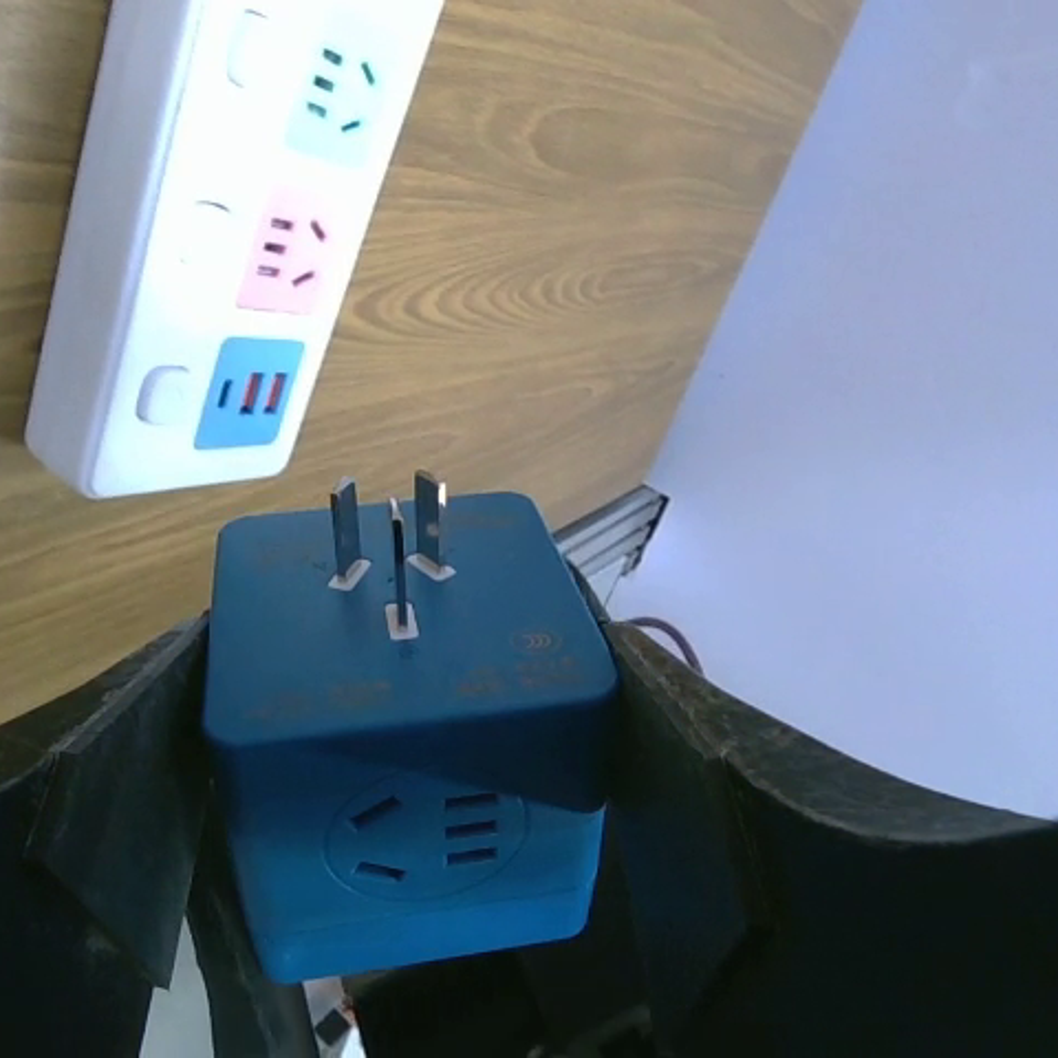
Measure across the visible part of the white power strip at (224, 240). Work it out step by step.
Physical size ~ 7.9 cm
Edge pixels: (71, 209), (354, 267)
Apparent size = sqrt((354 - 71)**2 + (267 - 209)**2) = 289 px
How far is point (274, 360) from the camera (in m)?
0.248
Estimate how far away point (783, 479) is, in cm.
72.6
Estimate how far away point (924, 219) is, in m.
0.618
